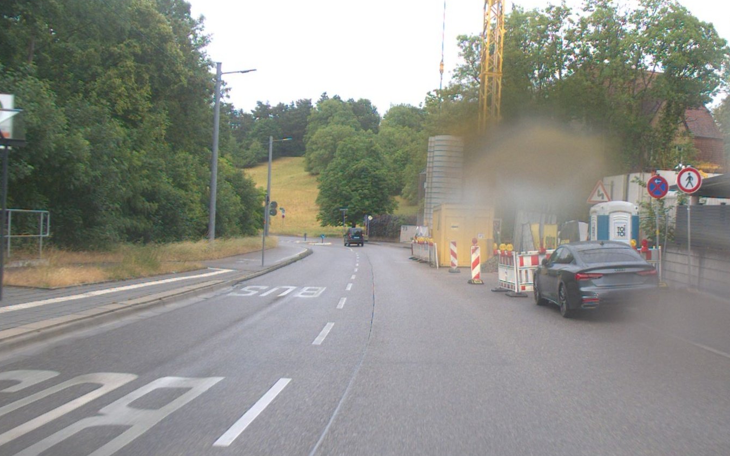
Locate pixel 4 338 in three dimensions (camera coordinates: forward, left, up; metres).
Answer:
(10.41, 4.13, -1.22)

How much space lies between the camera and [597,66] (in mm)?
56551

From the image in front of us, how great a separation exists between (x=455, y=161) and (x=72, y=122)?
23.6 metres

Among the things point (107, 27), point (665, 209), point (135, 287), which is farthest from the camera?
point (107, 27)

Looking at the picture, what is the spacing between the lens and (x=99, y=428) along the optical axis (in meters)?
6.83

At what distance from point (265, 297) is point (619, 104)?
165 ft

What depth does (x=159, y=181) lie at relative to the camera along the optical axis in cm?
3804

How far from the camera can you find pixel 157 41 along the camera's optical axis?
130ft

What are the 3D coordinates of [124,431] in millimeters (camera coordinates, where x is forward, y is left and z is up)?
(6683, 1789, -1450)

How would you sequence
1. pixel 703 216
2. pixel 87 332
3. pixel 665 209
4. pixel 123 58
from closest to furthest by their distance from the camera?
pixel 87 332, pixel 703 216, pixel 665 209, pixel 123 58

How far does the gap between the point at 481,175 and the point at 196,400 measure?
42.8 meters

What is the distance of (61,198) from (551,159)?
32347 millimetres

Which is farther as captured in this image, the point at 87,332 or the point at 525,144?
the point at 525,144

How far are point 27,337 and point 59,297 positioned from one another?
4.92 meters

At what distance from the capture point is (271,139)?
76054 millimetres

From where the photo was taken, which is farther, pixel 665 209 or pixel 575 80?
pixel 575 80

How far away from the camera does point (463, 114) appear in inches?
2456

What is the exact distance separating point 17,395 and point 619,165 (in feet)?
172

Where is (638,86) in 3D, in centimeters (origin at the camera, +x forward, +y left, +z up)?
(5601, -1788, 888)

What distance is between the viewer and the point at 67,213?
1192 inches

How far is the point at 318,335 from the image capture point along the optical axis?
13.1 metres

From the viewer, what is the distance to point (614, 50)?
182 feet

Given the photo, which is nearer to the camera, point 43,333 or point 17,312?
point 43,333
